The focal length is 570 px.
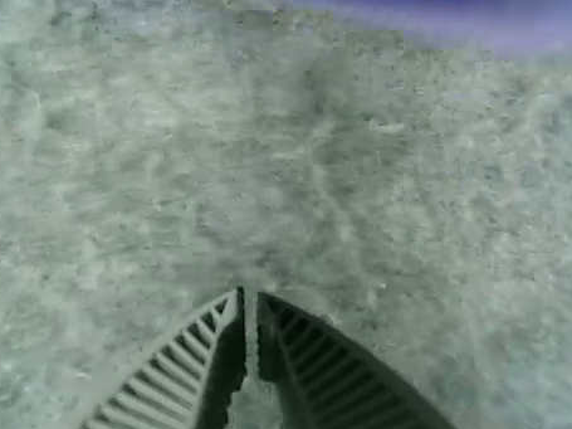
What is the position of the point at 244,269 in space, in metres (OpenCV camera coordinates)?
(-0.011, 0.015, 0.155)

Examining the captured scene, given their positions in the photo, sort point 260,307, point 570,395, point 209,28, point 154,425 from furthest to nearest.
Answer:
point 209,28 > point 570,395 > point 260,307 > point 154,425

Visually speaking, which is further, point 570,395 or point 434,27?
point 434,27

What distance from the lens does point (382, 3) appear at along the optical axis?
0.182 meters

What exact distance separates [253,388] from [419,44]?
0.376 ft

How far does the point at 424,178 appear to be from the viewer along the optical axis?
0.546 feet

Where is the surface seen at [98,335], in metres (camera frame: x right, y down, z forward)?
(-0.048, 0.031, 0.148)

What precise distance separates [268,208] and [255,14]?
6.3 centimetres

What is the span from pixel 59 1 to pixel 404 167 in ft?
0.377

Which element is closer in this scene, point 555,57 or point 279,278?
point 279,278

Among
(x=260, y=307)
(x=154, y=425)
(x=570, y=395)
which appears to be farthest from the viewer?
(x=570, y=395)

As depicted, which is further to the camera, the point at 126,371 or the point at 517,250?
the point at 517,250

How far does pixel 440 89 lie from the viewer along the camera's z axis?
175 mm

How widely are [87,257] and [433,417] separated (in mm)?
102

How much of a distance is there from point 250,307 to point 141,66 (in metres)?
0.078

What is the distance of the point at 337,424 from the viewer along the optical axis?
0.088m

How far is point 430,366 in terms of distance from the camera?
15.2 cm

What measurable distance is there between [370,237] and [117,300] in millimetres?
71

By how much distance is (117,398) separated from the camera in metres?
0.092

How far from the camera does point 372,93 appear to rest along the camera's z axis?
172 mm

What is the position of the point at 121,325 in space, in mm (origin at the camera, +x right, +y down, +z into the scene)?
(-43, 29, 149)

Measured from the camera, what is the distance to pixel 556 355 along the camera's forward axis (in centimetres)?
15.6

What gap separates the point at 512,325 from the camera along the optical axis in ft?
0.516
